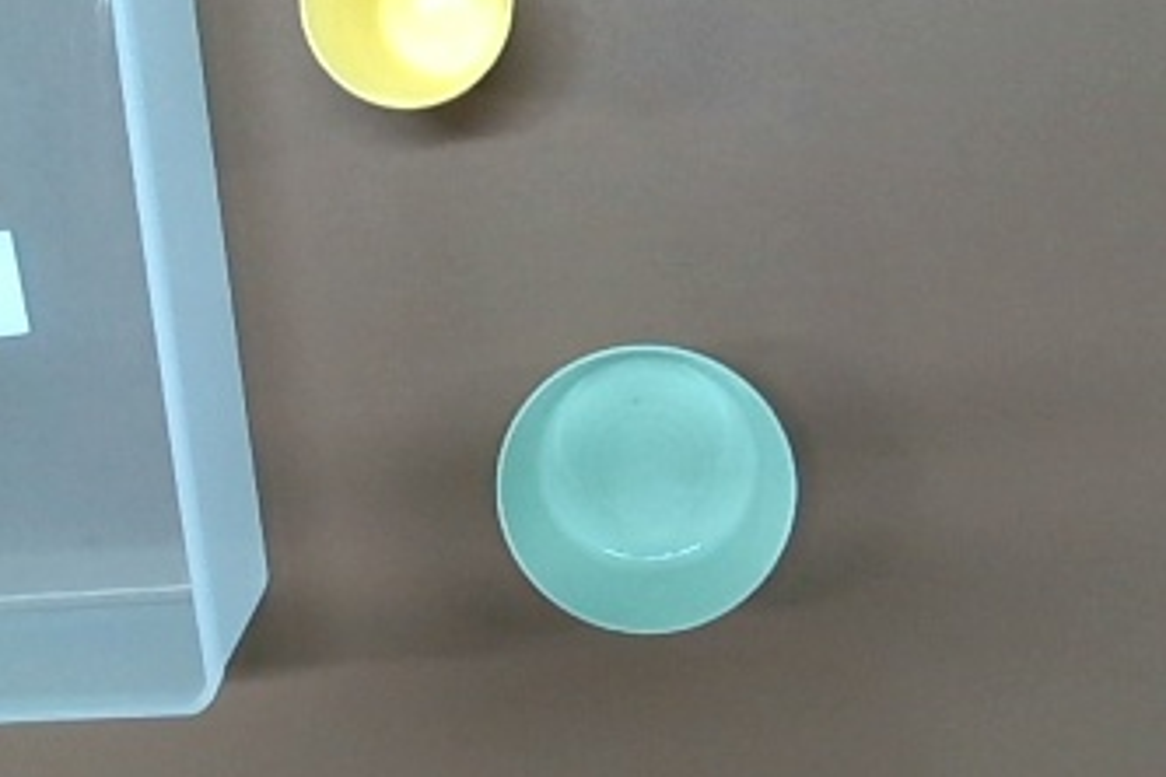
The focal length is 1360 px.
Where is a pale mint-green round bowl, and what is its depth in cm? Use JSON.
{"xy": [642, 463], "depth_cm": 59.2}
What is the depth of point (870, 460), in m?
0.584
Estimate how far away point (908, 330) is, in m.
0.574
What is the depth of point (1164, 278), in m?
0.563
